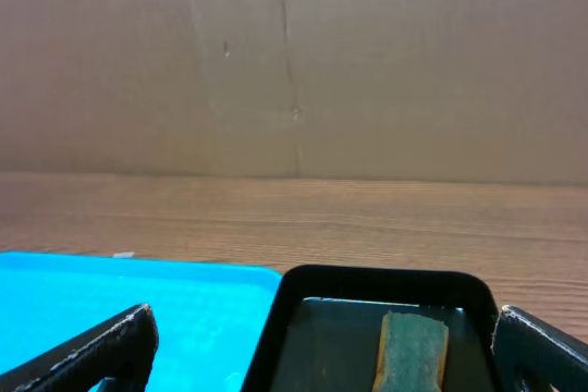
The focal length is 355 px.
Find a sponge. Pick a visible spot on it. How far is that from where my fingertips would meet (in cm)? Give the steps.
Where the fingertips would meet: at (322, 324), depth ≈ 9.5 cm
Sponge: at (415, 349), depth ≈ 27.2 cm
Ahead = object depth - fingertip depth = 27.2 - 9.5 = 17.7 cm
Right of the fingertips ≈ 7.1 cm
Down from the fingertips ≈ 8.4 cm
Total distance = √(ahead² + right² + down²) = √(17.7² + 7.1² + 8.4²) = 20.8 cm
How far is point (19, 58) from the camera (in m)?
0.655
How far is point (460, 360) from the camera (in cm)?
28.9
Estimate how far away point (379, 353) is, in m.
0.282
